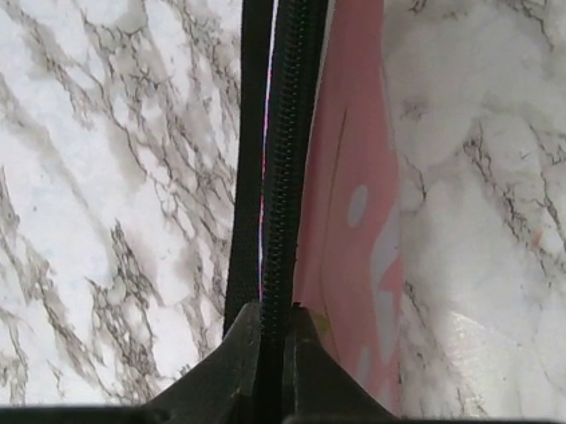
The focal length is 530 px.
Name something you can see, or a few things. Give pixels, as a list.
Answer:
- pink cloth [359, 169]

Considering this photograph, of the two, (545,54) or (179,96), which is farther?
(179,96)

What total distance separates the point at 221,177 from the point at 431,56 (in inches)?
6.23

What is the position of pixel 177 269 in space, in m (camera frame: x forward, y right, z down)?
(0.392, -0.079, 0.043)

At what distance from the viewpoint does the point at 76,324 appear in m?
0.43

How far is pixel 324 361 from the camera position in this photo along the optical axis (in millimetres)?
100

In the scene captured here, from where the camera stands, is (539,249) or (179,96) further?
(179,96)

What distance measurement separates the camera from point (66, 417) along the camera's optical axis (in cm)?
3.4

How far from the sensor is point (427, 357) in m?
0.33

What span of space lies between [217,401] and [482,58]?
0.928 ft

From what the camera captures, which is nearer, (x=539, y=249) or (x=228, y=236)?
(x=539, y=249)

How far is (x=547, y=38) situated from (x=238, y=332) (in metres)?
0.26

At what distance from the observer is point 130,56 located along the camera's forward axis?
39.0 centimetres

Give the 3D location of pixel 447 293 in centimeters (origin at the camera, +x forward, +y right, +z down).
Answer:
(32.2, 10.3, 5.1)

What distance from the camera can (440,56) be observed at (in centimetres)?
31.3

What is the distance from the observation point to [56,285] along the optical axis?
17.15 inches

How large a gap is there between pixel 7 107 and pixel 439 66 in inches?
13.32

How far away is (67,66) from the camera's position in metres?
0.41
